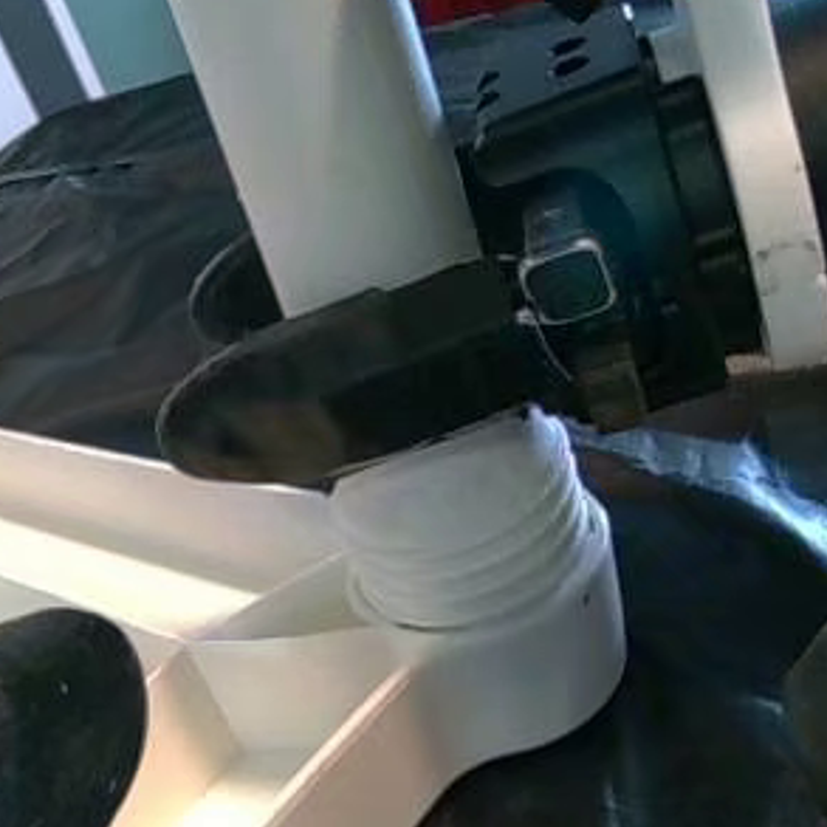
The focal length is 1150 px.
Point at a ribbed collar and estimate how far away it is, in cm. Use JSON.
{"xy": [478, 560], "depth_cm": 20.6}
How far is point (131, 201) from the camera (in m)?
0.591
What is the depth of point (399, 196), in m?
0.176
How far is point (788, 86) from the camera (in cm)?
16.5
